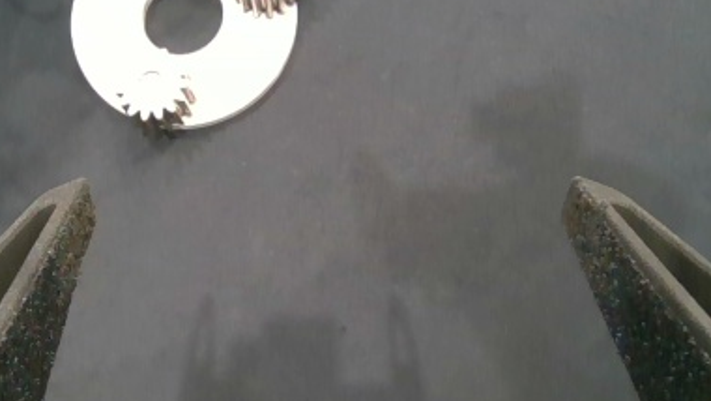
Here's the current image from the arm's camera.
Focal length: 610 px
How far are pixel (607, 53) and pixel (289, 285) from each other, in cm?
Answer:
about 22.9 cm
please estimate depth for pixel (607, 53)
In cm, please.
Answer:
about 37.9 cm
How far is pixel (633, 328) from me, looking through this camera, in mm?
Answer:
about 108 mm
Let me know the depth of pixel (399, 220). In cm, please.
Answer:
about 35.3 cm
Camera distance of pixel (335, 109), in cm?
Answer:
about 36.2 cm
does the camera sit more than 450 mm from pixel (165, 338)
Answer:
no
